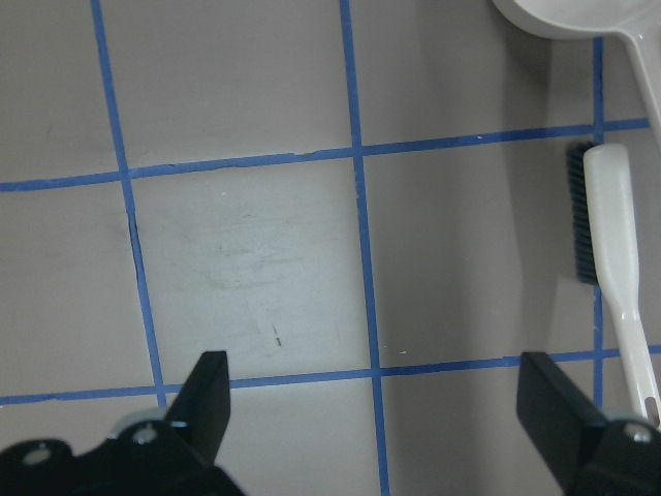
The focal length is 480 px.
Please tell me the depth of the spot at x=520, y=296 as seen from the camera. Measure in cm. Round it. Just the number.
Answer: 51
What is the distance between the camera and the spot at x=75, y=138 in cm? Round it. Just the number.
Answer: 48
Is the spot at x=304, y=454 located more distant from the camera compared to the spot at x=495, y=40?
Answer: Yes
